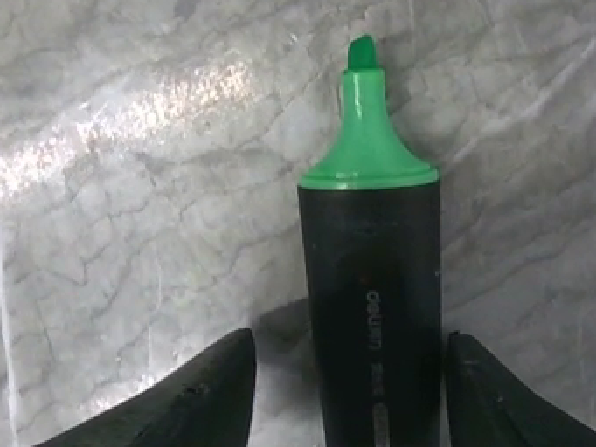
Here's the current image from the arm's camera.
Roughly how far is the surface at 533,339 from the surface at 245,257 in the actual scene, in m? 0.065 meters.
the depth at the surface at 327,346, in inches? 5.4 inches.
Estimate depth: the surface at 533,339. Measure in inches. 5.6 inches.
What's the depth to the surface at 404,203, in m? 0.127 meters.
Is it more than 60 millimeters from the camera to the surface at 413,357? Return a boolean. True
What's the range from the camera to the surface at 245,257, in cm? 15.1 centimeters.
